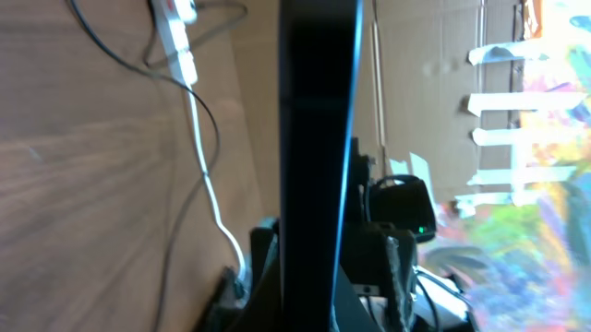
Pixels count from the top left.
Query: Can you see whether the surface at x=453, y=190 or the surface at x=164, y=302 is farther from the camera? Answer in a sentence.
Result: From the camera's viewpoint, the farther of the surface at x=453, y=190 and the surface at x=164, y=302 is the surface at x=453, y=190.
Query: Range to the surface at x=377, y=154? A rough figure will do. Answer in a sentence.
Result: The z-distance from the camera to the surface at x=377, y=154 is 99 cm.
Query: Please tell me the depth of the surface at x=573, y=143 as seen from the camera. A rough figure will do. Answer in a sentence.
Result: The distance from the camera to the surface at x=573, y=143 is 94 cm.
